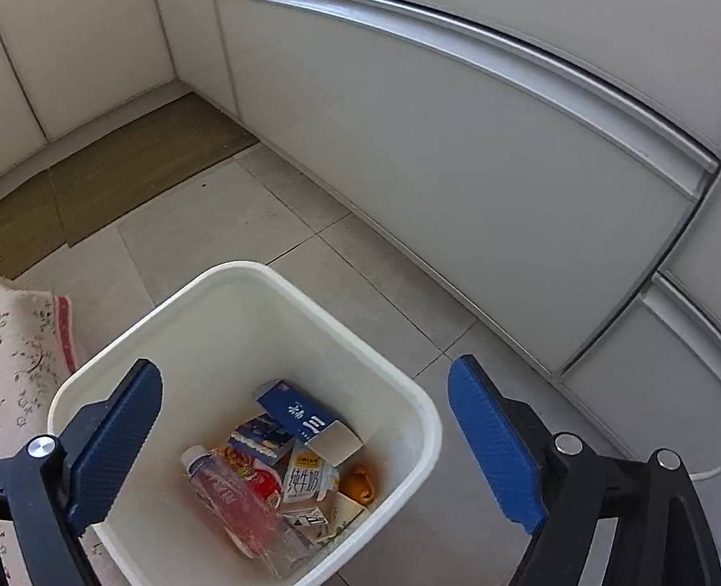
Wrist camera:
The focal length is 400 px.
Question: what depth is pixel (x=378, y=6) at
In centimetres, please.
Answer: It's 31 centimeters away.

Question: What's the depth of pixel (x=447, y=197) in this frame, in centimetres?
Answer: 42 centimeters, roughly.

Question: Find the distance between pixel (x=254, y=551) and the camera. In centimetres, please.
Answer: The depth is 36 centimeters.

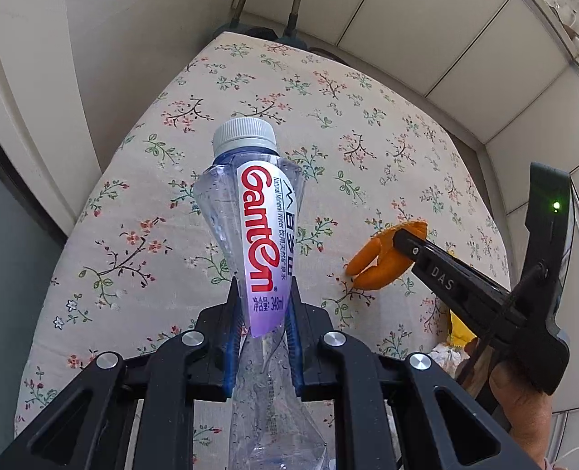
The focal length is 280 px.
Question: what depth is pixel (x=105, y=177) at
In centimetres, please.
Answer: It's 21 centimeters away.

Question: What's the depth of pixel (x=217, y=12) in this frame, in centimetres?
Answer: 58 centimeters, roughly.

Question: Find the distance between pixel (x=348, y=134) and the camera. In centimetres, please.
Answer: The depth is 33 centimeters.

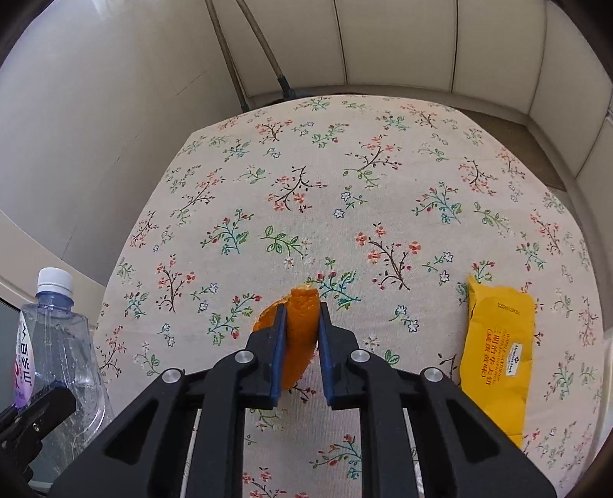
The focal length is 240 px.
Question: what depth is pixel (x=184, y=428) at
In centimetres, please.
Answer: It's 5 centimeters away.

Question: What's the depth of pixel (x=127, y=182) in this frame, in centimetres?
Answer: 37 centimeters, roughly.

Question: Find the distance between pixel (x=238, y=322) and the camera. In centimetres, please.
Answer: The depth is 18 centimeters.

